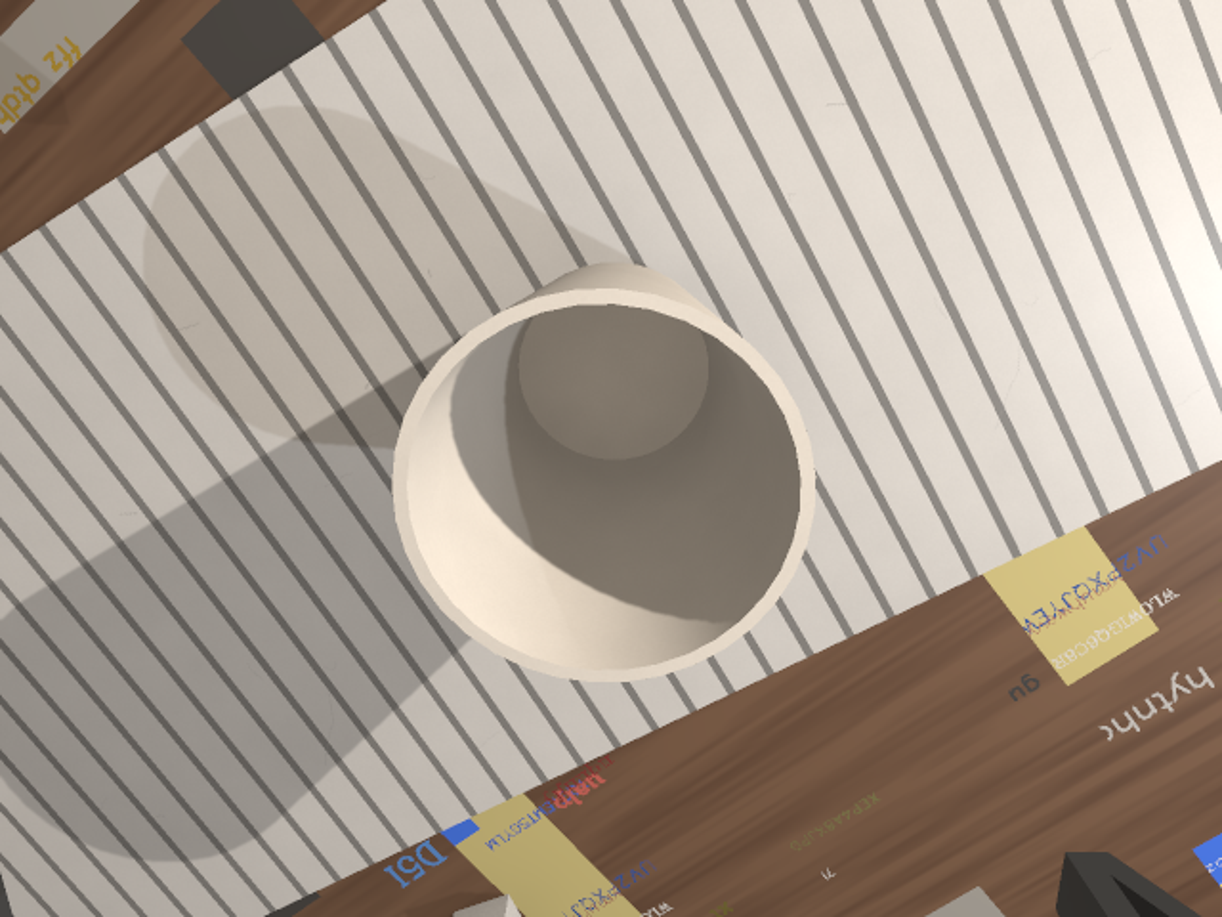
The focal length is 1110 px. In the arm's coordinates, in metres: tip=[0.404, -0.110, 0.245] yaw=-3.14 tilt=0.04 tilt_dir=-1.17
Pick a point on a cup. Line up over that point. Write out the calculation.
Cup: at (604, 480)
Going straight down, the gripper lands at: (600, 345)
Gap right in the image ≈ 0.001 m
Gap up in the image ≈ -0.035 m
Image right, in the arm's axes = (cos(yaw), sin(yaw)) = (cos(-3.14), sin(-3.14)) = (-1.000, -0.002)
Image up, in the arm's axes = (-sin(yaw), cos(yaw)) = (0.002, -1.000)
Move = gap right * image right + gap up * image up = 0.001 * (-1.000, -0.002) + (-0.035) * (0.002, -1.000) = (-0.001, 0.035) m
Goal = tip + move = (0.404, -0.110) + (-0.001, 0.035) = (0.403, -0.075) m
Distance to move = sqrt((-0.001)^2 + 0.035^2) = 0.035 m
Already lined up (within 0.02 m)? 0.035 >= 0.02, so no
